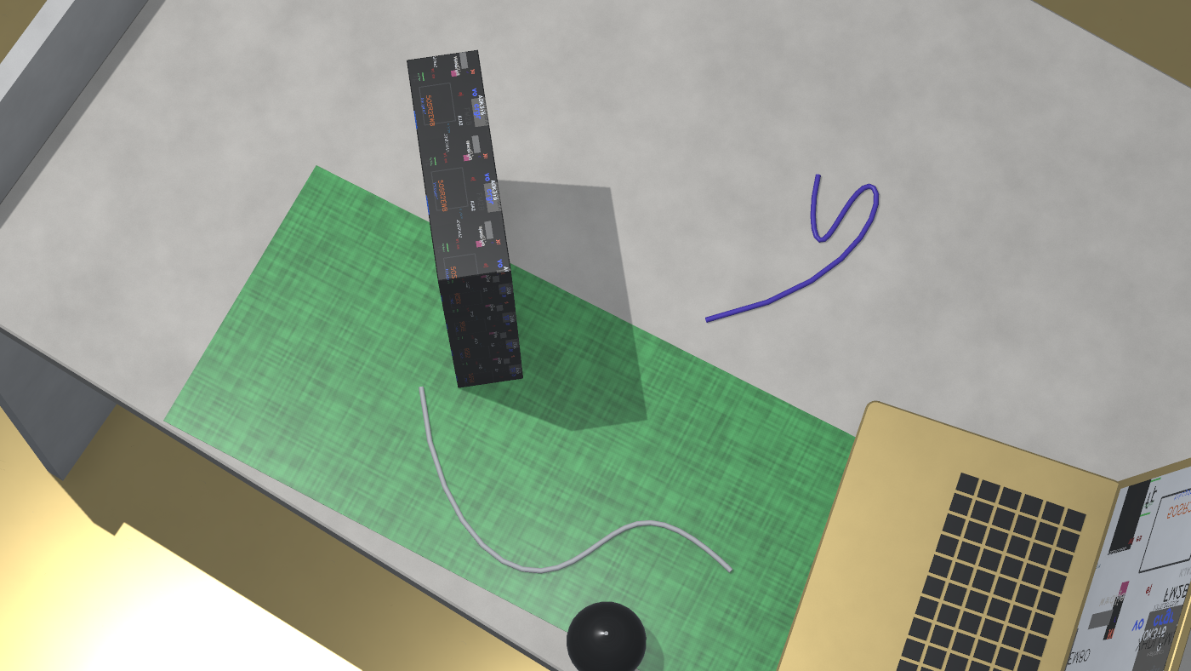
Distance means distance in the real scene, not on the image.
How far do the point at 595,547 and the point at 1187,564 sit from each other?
19.80 inches

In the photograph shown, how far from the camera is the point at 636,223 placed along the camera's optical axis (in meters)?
2.565

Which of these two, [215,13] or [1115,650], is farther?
[215,13]

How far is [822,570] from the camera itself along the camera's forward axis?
245.7cm

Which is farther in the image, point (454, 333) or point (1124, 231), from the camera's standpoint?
point (1124, 231)

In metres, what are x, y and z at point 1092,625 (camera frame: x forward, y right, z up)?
(2.403, 0.411, -0.239)

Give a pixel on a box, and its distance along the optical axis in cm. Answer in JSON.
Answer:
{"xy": [465, 217], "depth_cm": 225.9}

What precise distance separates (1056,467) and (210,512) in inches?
41.12

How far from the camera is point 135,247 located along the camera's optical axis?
2.563 m

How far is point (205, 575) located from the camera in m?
3.118

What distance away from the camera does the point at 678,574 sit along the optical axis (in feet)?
8.098

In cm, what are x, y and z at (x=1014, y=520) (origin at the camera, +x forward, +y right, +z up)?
(246.8, 35.6, -15.7)

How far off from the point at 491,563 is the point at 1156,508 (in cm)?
55.8

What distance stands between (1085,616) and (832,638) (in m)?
0.211

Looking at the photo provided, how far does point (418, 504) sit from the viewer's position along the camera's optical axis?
2489 mm

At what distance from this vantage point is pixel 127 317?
2.543m

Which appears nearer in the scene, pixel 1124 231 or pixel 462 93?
pixel 462 93

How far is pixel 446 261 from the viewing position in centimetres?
224.9
